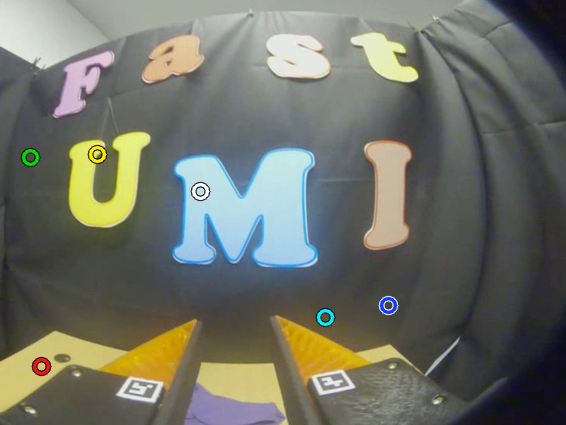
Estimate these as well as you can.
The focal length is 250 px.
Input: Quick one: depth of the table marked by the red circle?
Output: 30.6 centimetres, roughly.
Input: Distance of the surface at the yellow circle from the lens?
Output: It's roughly 53.4 centimetres from the lens.
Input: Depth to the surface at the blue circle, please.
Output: 58.0 centimetres.
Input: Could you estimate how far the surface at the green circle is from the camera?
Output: 51.7 centimetres or so.
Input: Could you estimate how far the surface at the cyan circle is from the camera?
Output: The depth is 55.3 centimetres.
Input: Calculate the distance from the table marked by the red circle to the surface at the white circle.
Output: Roughly 73.8 centimetres.
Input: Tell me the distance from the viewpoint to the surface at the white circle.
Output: About 53.6 centimetres.
